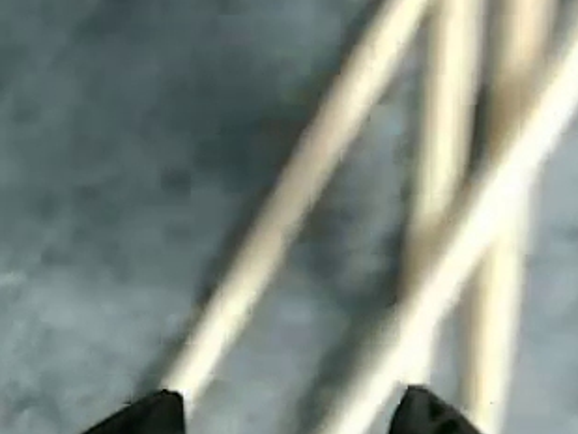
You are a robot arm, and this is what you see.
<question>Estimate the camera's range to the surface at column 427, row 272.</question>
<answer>Roughly 146 millimeters from the viewpoint.</answer>
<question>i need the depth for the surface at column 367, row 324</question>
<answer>The surface at column 367, row 324 sits about 148 millimeters away.</answer>
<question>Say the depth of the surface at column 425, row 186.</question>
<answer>144 millimeters, roughly.</answer>
